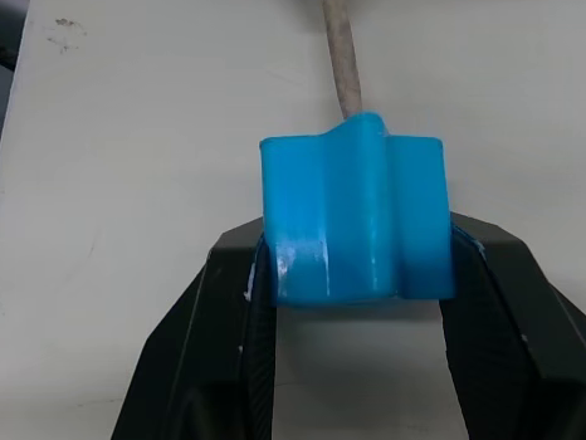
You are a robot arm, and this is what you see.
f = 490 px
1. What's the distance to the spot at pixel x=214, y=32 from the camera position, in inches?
4.5 in.
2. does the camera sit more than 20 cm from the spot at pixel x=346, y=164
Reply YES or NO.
NO.
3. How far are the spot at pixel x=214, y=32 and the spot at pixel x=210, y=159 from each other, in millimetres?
32 mm.
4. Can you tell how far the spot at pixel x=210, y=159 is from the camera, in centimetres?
10.5 cm.
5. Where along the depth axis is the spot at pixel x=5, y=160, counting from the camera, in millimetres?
105 mm.
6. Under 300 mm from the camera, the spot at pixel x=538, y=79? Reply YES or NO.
YES.
